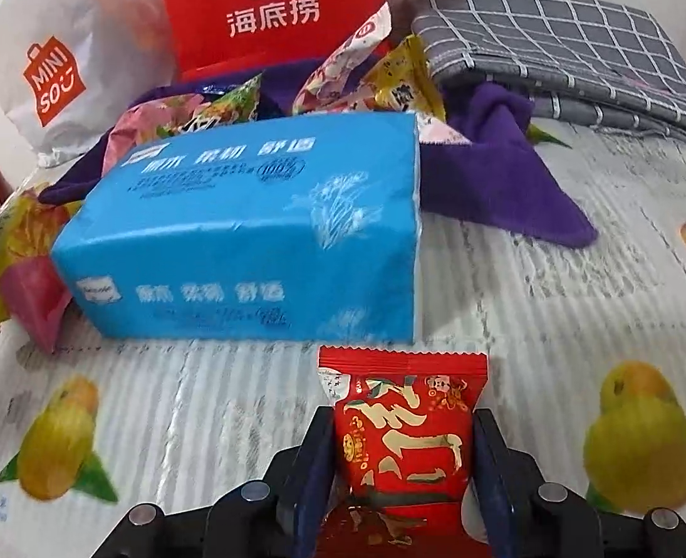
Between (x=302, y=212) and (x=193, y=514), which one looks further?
(x=302, y=212)

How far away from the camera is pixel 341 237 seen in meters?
0.111

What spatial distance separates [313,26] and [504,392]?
0.359 m

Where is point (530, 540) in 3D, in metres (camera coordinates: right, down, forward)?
(0.035, 0.051, 0.056)

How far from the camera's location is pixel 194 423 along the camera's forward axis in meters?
0.129

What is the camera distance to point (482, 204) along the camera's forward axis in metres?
0.182

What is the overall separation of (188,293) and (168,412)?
0.153 ft

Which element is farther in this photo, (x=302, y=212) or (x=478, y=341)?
(x=478, y=341)

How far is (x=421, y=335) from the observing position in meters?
0.144

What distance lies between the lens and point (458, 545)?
83mm

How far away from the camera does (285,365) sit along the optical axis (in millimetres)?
142

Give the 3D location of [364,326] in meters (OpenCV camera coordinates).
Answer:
(0.008, 0.017, 0.137)

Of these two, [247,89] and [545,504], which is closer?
[545,504]

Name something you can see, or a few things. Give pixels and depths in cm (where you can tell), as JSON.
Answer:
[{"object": "white Miniso bag", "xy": [52, 76]}, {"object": "grey checked cloth", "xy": [566, 57], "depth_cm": 27.4}, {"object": "blue tissue pack", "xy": [247, 232], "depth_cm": 11.5}, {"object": "red snack packet", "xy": [403, 446], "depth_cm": 9.4}]

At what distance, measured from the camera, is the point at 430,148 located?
178 mm

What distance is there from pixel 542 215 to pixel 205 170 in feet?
0.507

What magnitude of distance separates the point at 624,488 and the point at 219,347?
16.1cm

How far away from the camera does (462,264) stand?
0.169m
